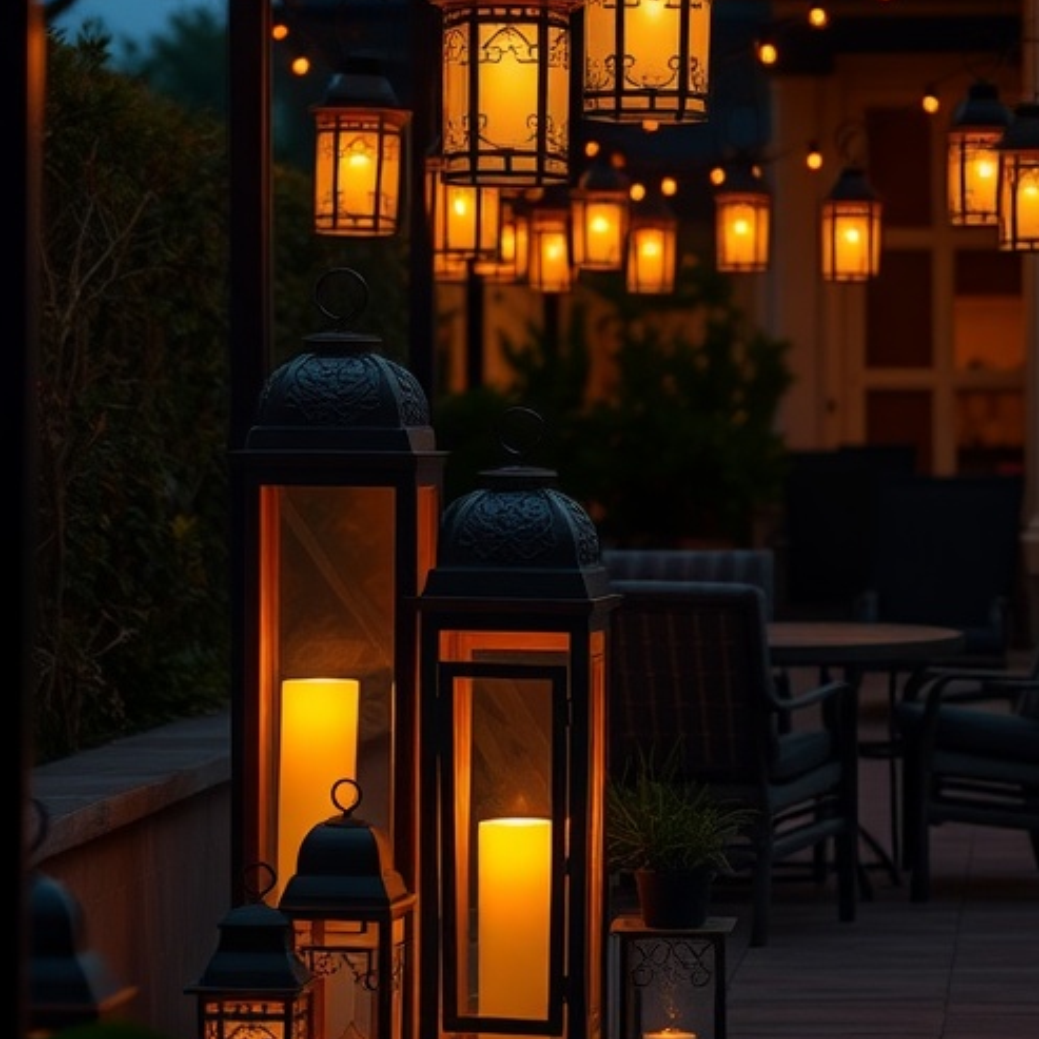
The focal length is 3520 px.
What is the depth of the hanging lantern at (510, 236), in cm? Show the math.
Edge pixels: (506, 198), (502, 285)
True span ≈ 32.7 cm
Span in the image = √((506 − 502)² + (285 − 198)²) = 87 px
Depth = focal length × true span / span in the image = 3520 × 32.7 / 87 = 1323.0 cm
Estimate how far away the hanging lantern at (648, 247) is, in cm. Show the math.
Edge pixels: (653, 210), (651, 296)
True span ≈ 36.1 cm
Span in the image = √((653 − 651)² + (296 − 210)²) = 86 px
Depth = focal length × true span / span in the image = 3520 × 36.1 / 86 = 1477.6 cm
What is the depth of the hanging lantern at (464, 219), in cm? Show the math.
Edge pixels: (436, 156), (449, 283)
True span ≈ 39.7 cm
Span in the image = √((449 − 436)² + (283 − 156)²) = 128 px
Depth = focal length × true span / span in the image = 3520 × 39.7 / 128 = 1091.8 cm
